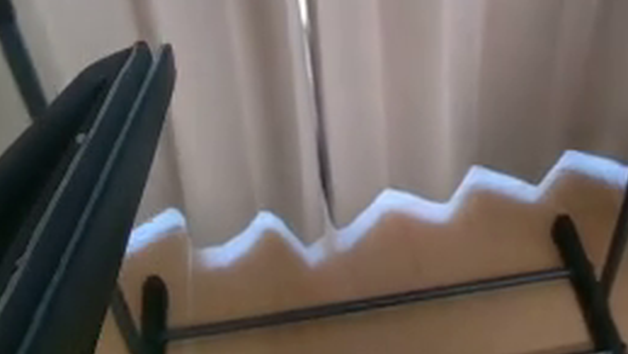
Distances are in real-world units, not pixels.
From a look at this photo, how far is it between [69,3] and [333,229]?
642 millimetres

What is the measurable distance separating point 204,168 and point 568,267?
2.167 feet

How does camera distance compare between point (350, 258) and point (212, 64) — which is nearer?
point (212, 64)

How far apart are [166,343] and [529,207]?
2.320ft

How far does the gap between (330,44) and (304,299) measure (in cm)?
49.0

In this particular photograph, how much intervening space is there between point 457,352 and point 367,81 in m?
0.48

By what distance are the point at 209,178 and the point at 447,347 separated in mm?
490

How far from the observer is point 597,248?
1.45 meters

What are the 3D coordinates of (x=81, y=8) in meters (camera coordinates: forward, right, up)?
(1.136, -0.323, 0.239)

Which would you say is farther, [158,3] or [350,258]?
[350,258]

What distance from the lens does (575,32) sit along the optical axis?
1.27 m

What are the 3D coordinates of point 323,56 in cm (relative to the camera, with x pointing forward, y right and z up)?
(117.3, 1.6, 17.9)

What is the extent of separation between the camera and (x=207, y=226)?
57.13 inches

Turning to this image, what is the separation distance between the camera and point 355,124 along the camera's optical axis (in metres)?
1.33

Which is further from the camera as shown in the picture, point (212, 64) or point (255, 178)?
point (255, 178)

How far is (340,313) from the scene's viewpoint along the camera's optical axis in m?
1.41

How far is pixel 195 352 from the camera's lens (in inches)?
54.97

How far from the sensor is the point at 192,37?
3.806 feet

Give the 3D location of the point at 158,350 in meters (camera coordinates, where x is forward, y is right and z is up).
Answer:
(1.387, -0.252, -0.283)

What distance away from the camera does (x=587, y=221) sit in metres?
1.49

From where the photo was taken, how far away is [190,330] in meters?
1.41
